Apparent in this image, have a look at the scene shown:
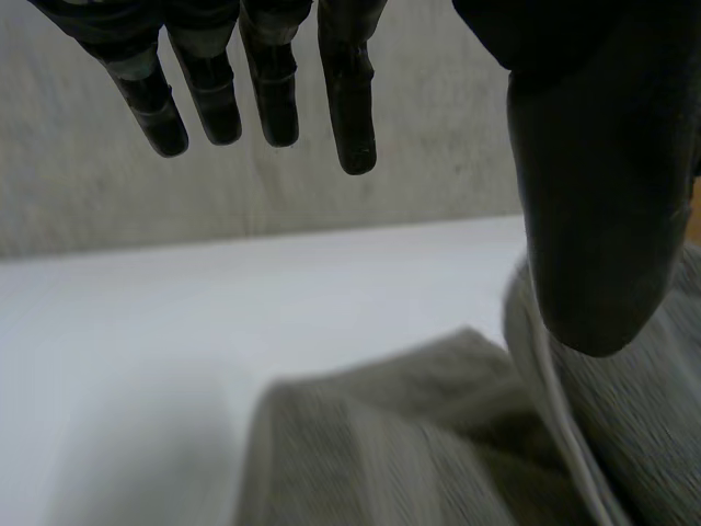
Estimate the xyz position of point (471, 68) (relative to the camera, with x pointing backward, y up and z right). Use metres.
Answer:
(-0.792, 0.367, 0.222)

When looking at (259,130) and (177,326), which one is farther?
(259,130)

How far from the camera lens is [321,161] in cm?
72.7

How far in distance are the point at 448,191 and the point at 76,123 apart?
24.88 inches

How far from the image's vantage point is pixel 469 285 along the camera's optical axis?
1.761 ft

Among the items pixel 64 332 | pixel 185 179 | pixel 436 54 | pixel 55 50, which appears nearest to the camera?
pixel 64 332

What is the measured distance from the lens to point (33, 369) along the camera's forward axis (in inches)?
12.63

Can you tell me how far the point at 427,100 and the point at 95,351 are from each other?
2.171ft

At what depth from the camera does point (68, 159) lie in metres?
0.574

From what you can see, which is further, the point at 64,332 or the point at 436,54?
the point at 436,54

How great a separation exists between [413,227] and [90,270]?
1.753 feet

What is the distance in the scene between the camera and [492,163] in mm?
883

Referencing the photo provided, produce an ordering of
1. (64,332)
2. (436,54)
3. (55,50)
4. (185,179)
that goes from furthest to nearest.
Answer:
(436,54) → (185,179) → (55,50) → (64,332)

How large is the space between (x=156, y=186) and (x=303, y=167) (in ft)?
0.757

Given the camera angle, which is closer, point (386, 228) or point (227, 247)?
point (227, 247)

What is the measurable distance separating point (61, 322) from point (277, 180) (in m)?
0.392

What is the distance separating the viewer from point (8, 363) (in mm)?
326

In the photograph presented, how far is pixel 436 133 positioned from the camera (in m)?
0.804

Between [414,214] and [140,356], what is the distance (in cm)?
59.8

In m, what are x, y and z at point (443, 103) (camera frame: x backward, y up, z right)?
(-0.790, 0.301, 0.169)

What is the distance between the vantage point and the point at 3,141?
539mm

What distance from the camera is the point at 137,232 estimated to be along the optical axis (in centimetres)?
63.9

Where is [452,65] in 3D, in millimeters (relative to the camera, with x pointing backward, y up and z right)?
(-773, 364, 183)
